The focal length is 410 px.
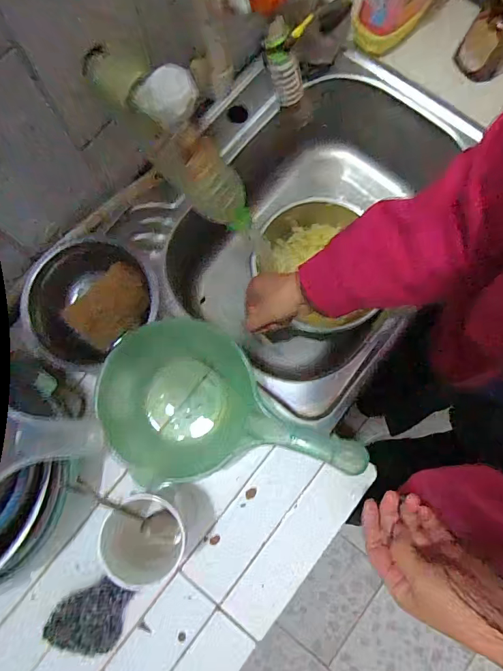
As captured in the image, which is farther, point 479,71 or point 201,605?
point 479,71

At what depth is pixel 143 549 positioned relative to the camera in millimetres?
451

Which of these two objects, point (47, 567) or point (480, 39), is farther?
point (480, 39)

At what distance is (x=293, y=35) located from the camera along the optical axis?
1.307ft

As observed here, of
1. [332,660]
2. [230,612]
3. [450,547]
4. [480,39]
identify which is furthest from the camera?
[332,660]

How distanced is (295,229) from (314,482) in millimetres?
386

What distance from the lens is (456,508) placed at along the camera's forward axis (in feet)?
1.200

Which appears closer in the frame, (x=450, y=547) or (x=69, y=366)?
(x=450, y=547)

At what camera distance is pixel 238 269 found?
69.4 cm

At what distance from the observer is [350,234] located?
0.441m

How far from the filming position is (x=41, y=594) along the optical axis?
1.536 feet

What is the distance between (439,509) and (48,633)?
0.434 metres

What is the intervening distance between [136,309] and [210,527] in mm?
280

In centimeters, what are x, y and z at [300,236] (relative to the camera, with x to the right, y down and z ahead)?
(7.9, -16.1, 66.4)

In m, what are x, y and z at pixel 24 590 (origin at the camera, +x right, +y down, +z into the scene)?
(-0.263, 0.295, 0.474)

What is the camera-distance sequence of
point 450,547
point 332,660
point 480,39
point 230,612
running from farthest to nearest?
point 332,660 → point 480,39 → point 230,612 → point 450,547

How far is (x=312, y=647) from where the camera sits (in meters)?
1.106

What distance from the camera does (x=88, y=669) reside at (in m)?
0.455

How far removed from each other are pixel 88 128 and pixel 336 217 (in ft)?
1.240

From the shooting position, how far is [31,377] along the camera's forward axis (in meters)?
0.463

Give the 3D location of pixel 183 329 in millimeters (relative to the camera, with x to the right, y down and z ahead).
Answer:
(-88, -8, 527)

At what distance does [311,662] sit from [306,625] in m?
0.089

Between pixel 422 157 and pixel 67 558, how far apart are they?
794mm
